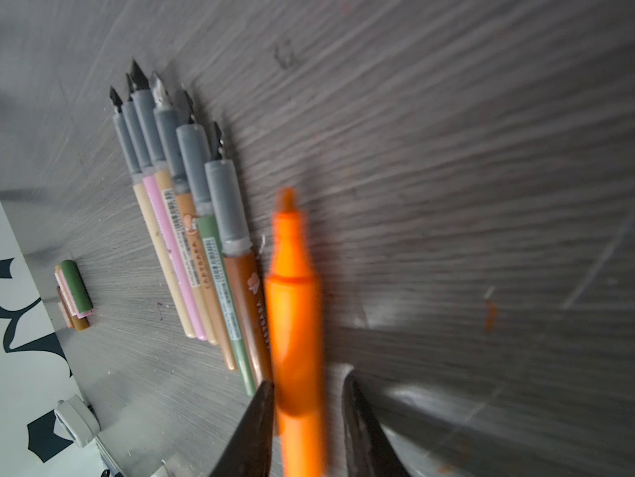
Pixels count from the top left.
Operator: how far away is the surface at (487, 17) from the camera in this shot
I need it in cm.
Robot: 5.1 cm
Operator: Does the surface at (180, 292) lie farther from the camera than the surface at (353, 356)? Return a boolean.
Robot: true
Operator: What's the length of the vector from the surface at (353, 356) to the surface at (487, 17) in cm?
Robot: 8.9 cm
